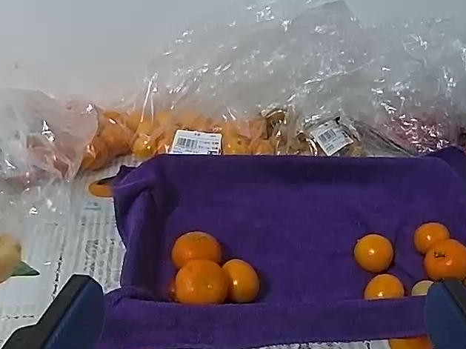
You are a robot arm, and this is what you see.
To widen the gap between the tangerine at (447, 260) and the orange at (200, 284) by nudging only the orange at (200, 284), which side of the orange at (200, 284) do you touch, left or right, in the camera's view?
right
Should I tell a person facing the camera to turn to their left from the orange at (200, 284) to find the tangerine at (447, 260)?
yes
